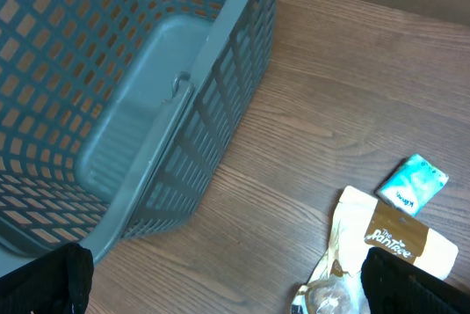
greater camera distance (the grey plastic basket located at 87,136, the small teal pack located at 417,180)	grey plastic basket
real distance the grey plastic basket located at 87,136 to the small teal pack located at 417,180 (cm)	50.7
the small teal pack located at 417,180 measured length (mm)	76
